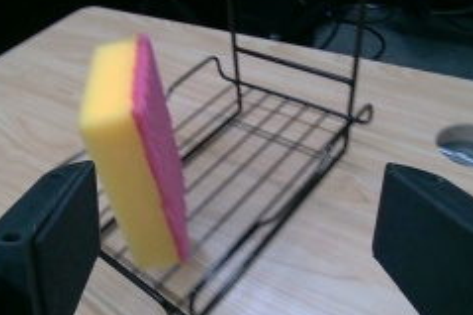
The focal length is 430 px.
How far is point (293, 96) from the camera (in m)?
0.404
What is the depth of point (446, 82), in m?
0.380
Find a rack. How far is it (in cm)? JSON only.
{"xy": [299, 68], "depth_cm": 32.2}
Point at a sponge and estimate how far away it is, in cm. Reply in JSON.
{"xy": [125, 159], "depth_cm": 18.7}
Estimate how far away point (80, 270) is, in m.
0.087
